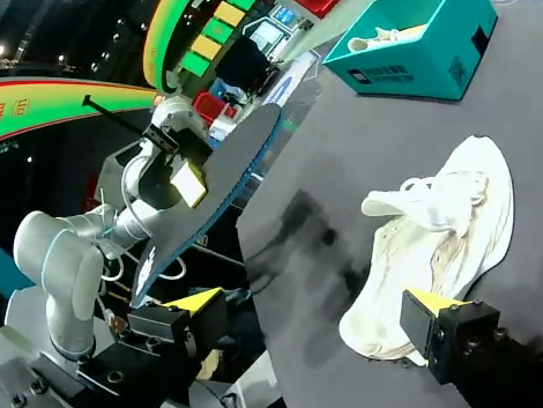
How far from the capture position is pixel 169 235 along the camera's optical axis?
0.223m

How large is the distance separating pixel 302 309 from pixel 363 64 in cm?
51.7

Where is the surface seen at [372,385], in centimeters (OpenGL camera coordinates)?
(12.1, -24.2, -23.7)

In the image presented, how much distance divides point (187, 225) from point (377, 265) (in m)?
0.191

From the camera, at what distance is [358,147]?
20.13 inches

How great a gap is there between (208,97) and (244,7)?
11.054ft

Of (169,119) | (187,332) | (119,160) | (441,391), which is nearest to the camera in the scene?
(187,332)

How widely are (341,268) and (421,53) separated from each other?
1.247 feet

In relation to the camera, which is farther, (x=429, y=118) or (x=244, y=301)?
(x=244, y=301)

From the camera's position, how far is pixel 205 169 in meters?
0.245

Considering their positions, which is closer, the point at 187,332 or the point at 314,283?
the point at 187,332

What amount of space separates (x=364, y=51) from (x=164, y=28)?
8096 mm

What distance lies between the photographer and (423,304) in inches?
3.08

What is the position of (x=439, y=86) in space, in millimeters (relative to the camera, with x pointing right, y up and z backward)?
(275, 205, -308)

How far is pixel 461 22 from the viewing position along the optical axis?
0.764 ft

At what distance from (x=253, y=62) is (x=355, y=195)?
7.300 m

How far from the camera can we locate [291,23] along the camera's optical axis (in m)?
6.392

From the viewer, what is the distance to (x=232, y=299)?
136.3cm

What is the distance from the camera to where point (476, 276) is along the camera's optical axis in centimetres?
17.8

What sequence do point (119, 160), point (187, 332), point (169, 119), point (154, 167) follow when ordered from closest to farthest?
1. point (187, 332)
2. point (154, 167)
3. point (169, 119)
4. point (119, 160)

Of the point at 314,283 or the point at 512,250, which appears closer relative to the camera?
the point at 512,250

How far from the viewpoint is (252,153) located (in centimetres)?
18.4

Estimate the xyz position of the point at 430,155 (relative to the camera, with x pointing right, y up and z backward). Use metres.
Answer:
(0.249, 0.079, -0.325)
